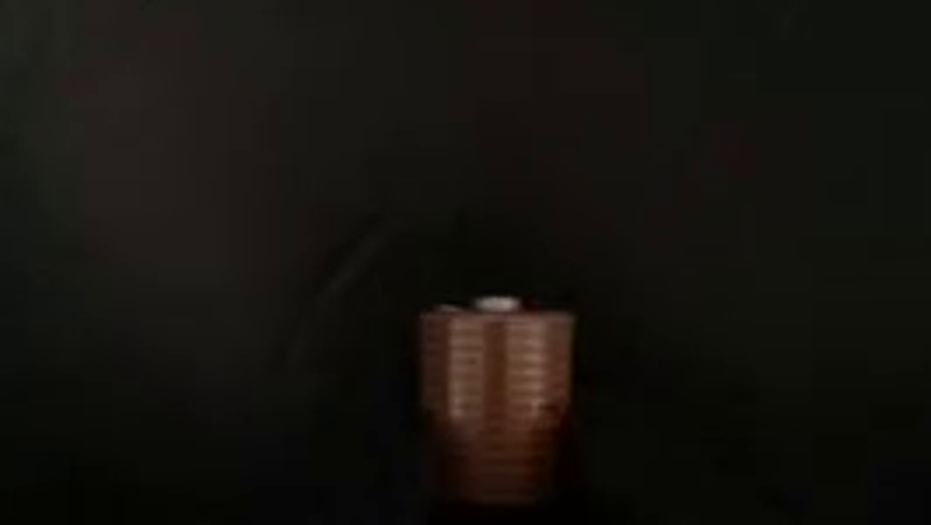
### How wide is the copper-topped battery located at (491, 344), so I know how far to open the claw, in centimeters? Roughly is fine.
1

